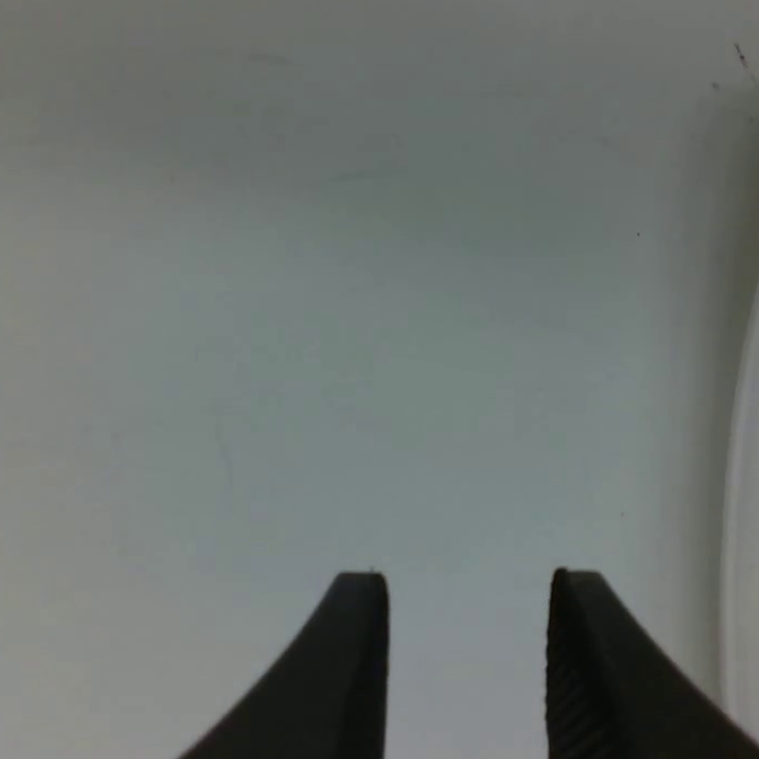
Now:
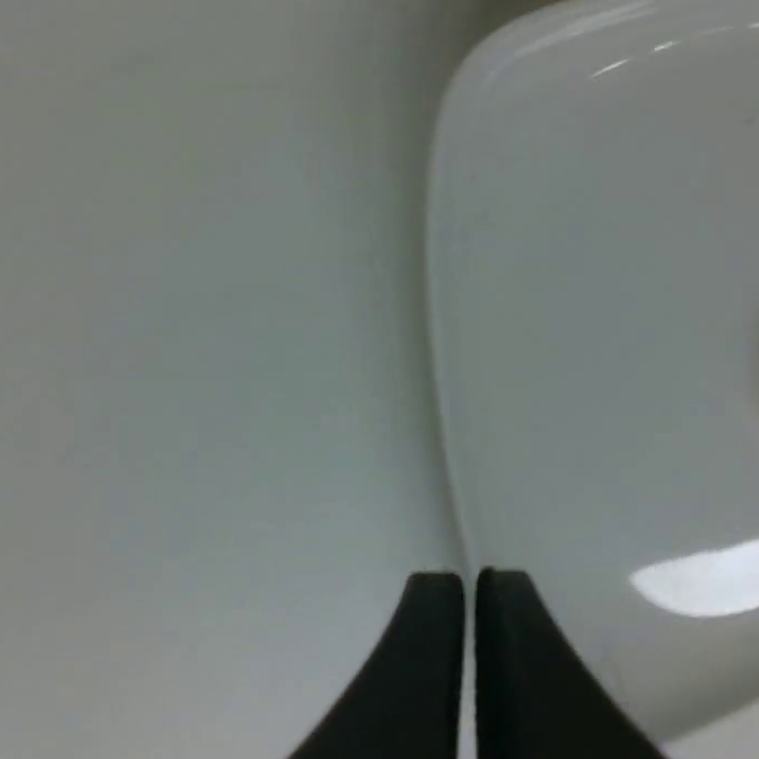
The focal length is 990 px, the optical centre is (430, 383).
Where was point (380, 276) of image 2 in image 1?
[681, 351]
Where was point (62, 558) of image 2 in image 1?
[308, 529]
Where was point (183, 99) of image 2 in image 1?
[554, 132]
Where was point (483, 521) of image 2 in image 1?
[724, 644]
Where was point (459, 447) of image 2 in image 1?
[717, 553]
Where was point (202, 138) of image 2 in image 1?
[559, 171]
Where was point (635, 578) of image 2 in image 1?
out of view
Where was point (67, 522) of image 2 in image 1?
[326, 492]
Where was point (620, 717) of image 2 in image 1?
on the gripper
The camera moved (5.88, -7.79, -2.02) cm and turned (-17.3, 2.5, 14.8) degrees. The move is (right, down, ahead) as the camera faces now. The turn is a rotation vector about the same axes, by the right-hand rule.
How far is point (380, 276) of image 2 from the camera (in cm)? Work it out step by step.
Same point in image 1: (681, 351)
Lens distortion: small
Corrected for the turn = (681, 351) rotated by (17.3, -2.5, -14.8) degrees = (593, -19)
Parallax in y = -19 - 276 = -295 px
Pixels from centre = -19 - 383 = -402 px
Depth = (focal length × move down - pixels from centre × move ahead) / parallax = (990 × (-7.79) - (-402) × (-2.02)) / (-295) = (-7712.1 - 812.04) / (-295) = -8524.14 / (-295) = 28.9 cm
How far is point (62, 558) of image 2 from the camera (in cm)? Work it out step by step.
Same point in image 1: (308, 529)
Lens distortion: small
Corrected for the turn = (308, 529) rotated by (17.3, -2.5, -14.8) degrees = (267, 263)
Parallax in y = 263 - 558 = -295 px
Pixels from centre = 263 - 383 = -120 px
Depth = (focal length × move down - pixels from centre × move ahead) / parallax = (990 × (-7.79) - (-120) × (-2.02)) / (-295) = (-7712.1 - 242.4) / (-295) = -7954.5 / (-295) = 27.0 cm
